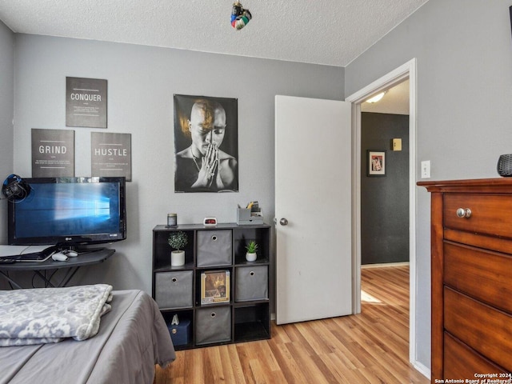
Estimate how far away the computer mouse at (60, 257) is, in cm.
188.0
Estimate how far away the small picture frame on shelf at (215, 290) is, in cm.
218.2
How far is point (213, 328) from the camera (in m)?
2.15
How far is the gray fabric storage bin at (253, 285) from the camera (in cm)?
224.8
